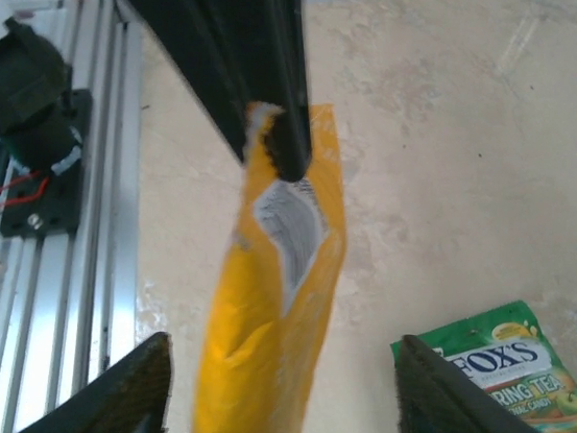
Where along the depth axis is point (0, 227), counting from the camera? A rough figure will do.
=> The estimated depth of point (0, 227) from the camera is 38 centimetres.
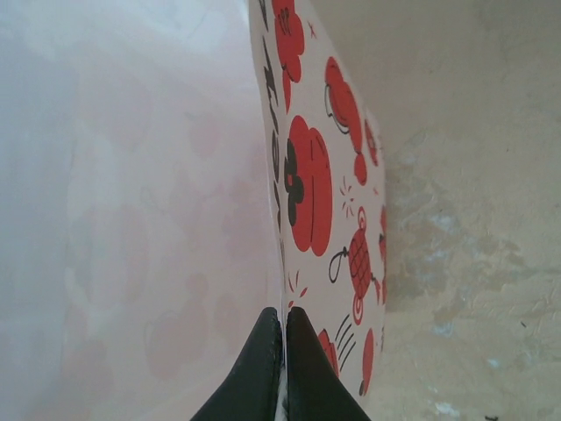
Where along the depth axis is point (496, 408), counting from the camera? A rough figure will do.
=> The estimated depth of point (496, 408) from the camera is 30 centimetres.
